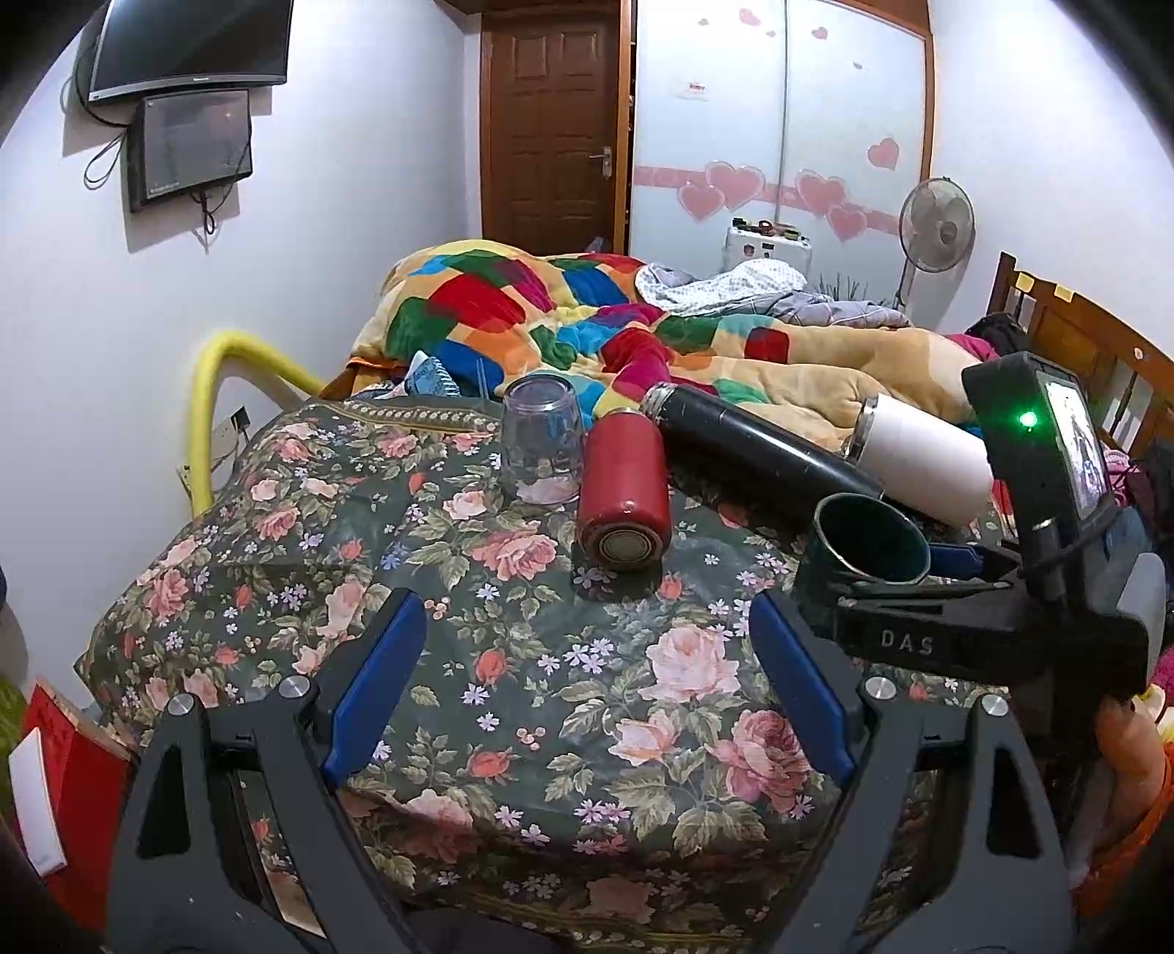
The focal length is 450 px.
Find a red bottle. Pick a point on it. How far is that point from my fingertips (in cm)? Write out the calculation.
Where the fingertips would meet: pixel (586, 591), depth ~ 13.1 cm
Red bottle: pixel (625, 525), depth ~ 26.8 cm
Forward = object depth - fingertip depth = 26.8 - 13.1 = 13.7 cm
Right of the fingertips ~ 2.3 cm
Down from the fingertips ~ -0.4 cm
Total distance = sqrt(forward**2 + right**2 + down**2) = sqrt(13.7**2 + 2.3**2 + (-0.4)**2) = 13.9 cm
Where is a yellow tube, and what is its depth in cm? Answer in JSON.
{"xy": [242, 346], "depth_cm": 97.3}
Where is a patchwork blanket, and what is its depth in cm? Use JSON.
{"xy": [499, 312], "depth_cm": 72.8}
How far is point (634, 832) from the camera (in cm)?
17.0
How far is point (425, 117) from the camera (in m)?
1.692
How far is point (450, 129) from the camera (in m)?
1.977
